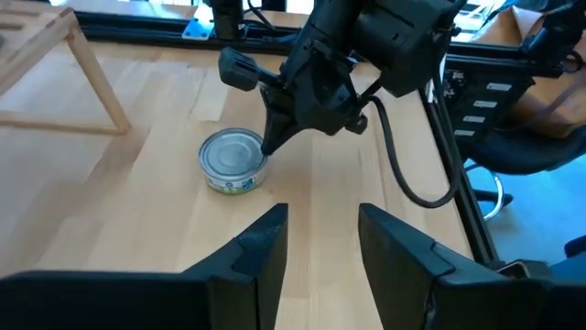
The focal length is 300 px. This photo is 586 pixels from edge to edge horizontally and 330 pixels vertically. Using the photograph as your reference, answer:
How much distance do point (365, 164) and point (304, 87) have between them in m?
0.170

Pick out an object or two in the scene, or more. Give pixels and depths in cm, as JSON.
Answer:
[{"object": "tin", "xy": [232, 158], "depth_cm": 36.3}]

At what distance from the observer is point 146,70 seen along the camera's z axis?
1.674ft

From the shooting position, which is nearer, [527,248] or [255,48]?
[255,48]

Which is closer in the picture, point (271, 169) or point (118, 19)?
point (271, 169)

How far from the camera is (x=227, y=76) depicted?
287 mm

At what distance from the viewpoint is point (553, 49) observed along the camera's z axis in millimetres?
514

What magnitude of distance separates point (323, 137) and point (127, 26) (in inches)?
17.76

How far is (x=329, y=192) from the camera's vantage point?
376 mm

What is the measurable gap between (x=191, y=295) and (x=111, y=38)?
26.29 inches

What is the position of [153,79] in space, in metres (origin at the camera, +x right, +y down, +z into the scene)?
(-0.239, -0.149, 0.496)

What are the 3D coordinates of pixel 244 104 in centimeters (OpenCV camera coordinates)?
(-8.0, -10.0, 47.1)

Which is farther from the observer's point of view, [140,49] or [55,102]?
[140,49]

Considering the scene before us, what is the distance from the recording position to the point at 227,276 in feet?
0.190

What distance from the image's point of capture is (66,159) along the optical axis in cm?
38.4

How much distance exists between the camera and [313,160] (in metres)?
0.407

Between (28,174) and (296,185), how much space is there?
334 mm

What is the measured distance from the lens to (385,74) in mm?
251
